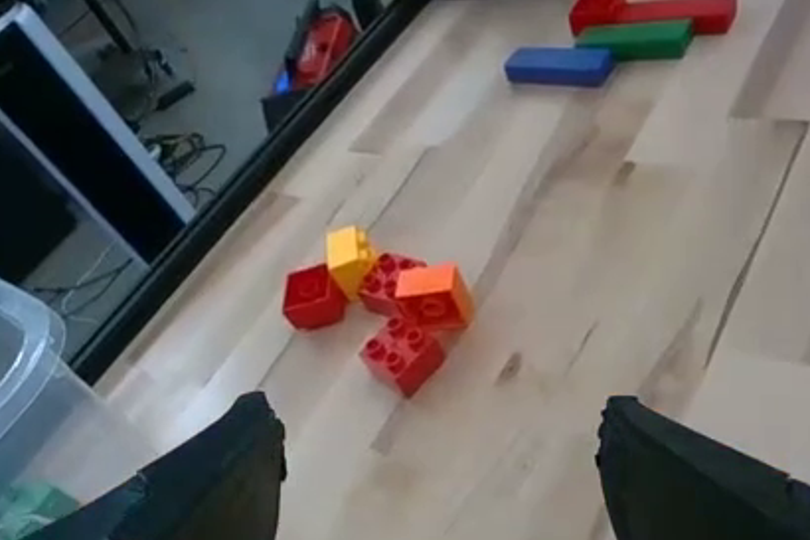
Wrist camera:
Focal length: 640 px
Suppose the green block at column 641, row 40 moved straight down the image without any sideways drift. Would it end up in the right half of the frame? yes
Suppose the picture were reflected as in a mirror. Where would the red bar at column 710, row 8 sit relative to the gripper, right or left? left
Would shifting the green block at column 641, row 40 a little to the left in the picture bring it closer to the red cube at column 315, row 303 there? yes
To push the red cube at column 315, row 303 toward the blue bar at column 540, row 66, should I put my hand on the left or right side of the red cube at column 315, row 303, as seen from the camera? left
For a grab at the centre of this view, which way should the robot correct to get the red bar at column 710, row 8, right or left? right
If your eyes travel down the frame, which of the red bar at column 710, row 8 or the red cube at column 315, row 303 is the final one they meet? the red cube
